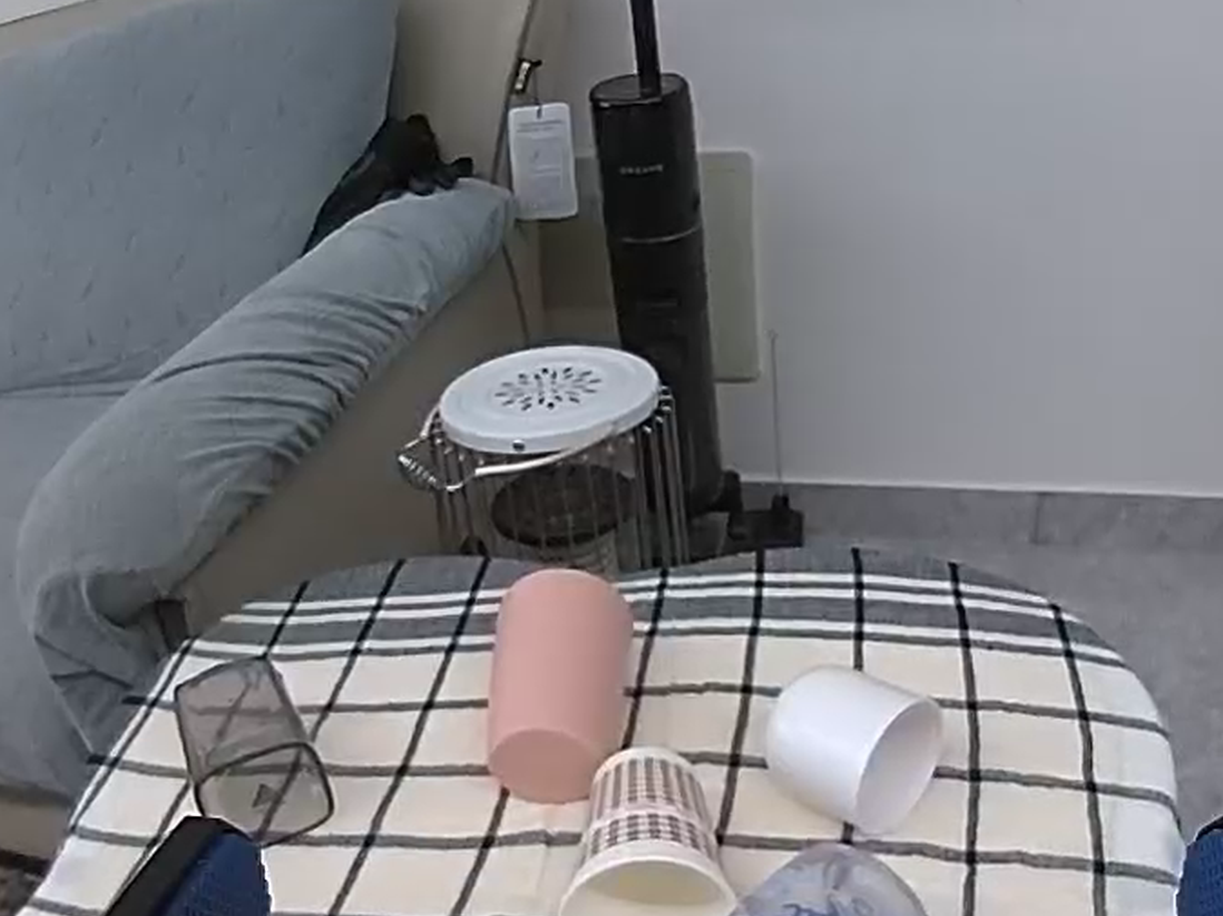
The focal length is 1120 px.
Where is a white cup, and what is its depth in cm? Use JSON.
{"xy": [851, 739], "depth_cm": 48.2}
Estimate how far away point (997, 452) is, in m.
1.550
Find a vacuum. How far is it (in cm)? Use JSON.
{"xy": [639, 116], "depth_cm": 111.8}
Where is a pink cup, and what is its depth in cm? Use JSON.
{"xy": [559, 633], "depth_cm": 55.0}
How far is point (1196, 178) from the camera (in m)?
1.305
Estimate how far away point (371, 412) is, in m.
0.899
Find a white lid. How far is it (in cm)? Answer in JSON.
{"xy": [528, 403], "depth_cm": 86.4}
